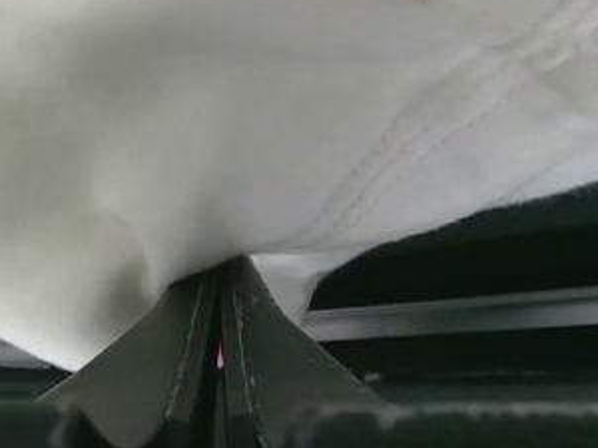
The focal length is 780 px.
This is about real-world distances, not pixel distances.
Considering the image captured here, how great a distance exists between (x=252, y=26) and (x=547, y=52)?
0.04 m

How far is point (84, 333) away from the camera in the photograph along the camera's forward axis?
14.3cm

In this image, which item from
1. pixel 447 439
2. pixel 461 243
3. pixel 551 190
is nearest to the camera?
pixel 447 439

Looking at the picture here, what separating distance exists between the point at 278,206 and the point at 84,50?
0.125 ft

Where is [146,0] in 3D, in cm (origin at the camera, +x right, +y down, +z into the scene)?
(-2.1, -3.1, 10.6)

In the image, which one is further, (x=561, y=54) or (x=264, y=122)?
(x=264, y=122)

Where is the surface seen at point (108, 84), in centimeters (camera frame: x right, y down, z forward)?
(-3.0, -2.2, 11.9)

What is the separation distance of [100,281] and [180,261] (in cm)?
1.7

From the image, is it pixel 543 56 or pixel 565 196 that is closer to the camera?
pixel 543 56

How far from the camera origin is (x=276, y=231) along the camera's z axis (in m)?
0.12

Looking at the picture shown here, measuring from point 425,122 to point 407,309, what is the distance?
0.157ft

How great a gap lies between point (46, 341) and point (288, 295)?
0.05 metres

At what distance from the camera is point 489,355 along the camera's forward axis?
0.447 ft

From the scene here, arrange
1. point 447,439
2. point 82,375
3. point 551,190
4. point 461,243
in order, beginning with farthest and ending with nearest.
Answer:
point 461,243 → point 551,190 → point 82,375 → point 447,439

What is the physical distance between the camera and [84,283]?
0.459 feet

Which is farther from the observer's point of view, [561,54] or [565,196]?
[565,196]

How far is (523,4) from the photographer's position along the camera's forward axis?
88mm

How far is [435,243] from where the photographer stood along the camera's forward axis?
0.422 ft

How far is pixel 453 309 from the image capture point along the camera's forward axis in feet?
0.45

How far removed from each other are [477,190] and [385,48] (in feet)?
0.08

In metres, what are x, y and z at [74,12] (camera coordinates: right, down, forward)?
(-0.034, -0.032, 0.113)

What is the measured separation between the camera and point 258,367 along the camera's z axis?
9.0 cm

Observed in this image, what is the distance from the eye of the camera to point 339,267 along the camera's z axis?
0.14 m
